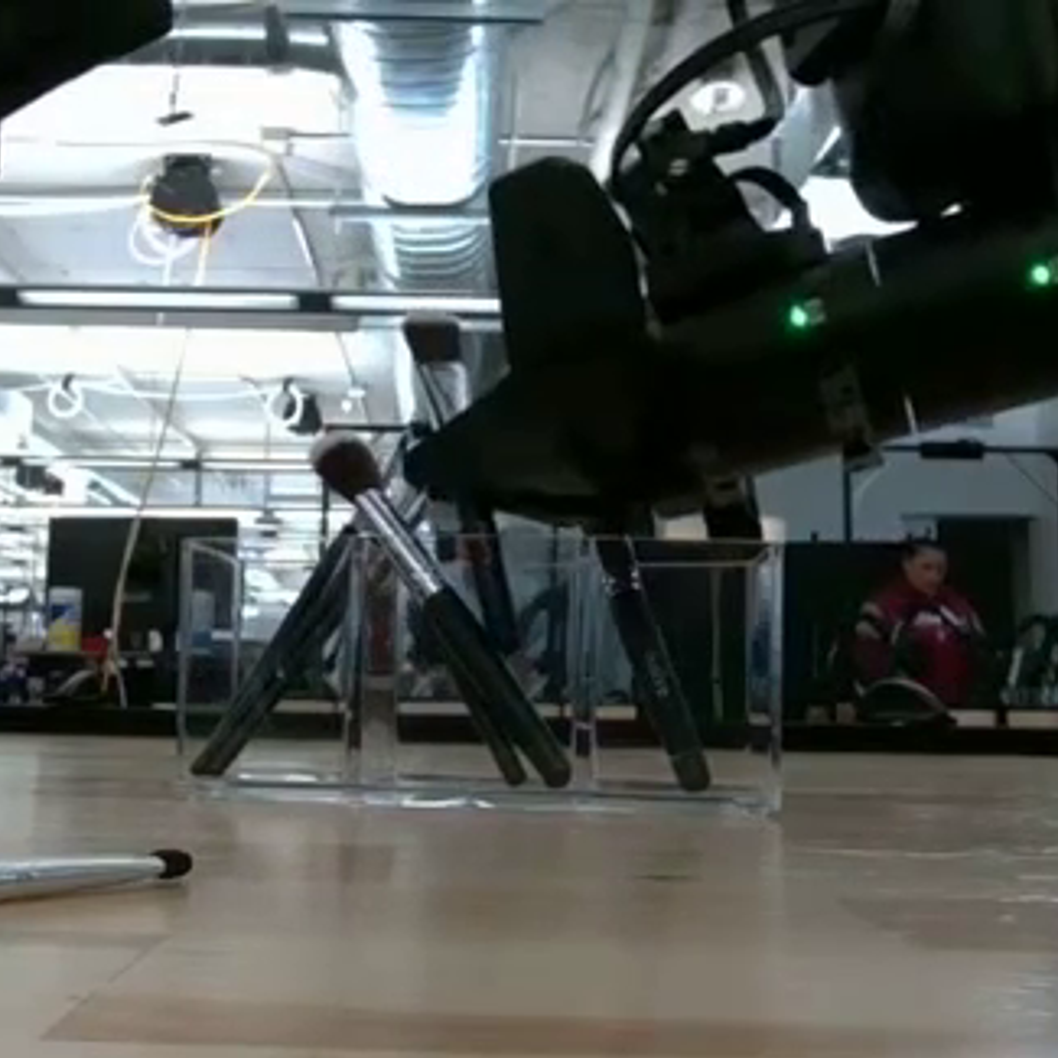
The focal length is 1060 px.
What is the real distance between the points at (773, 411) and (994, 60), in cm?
10.0
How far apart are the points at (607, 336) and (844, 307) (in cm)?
8.1
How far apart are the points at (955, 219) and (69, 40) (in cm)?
28.3
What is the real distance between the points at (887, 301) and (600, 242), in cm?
8.4
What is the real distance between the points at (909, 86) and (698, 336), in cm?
8.1
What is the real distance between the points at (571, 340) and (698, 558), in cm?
15.9
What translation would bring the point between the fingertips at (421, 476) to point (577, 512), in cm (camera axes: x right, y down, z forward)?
5.2, 1.4, -1.9
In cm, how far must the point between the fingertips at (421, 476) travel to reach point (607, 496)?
6.5
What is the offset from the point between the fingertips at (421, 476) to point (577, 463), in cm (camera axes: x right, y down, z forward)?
4.6, 0.3, -6.5
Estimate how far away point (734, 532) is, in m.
0.37
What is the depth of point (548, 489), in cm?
32.7
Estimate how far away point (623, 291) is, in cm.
25.9
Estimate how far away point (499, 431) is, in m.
0.34
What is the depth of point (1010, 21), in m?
0.27
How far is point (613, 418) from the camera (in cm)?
26.8
